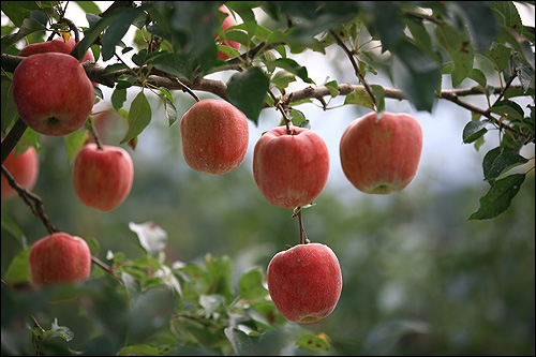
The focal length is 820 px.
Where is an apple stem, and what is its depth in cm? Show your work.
Position in the image: (300, 225)
Edge pixels: (296, 207), (306, 243)
Size in the image = √((306 - 296)² + (243 - 207)²) = 37 px
Actual size ≈ 4.2 cm
Distance = focal length × actual size / size in the image = 820 × 4.2 / 37 = 93.1 cm
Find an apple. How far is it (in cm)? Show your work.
Position in the image: (53, 93)
Edge pixels: (26, 58), (78, 128)
Size in the image = √((78 - 26)² + (128 - 58)²) = 87 px
Actual size ≈ 8.6 cm
Distance = focal length × actual size / size in the image = 820 × 8.6 / 87 = 81.1 cm
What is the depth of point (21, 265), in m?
1.147
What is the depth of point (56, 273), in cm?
103.6
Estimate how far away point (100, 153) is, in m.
1.158
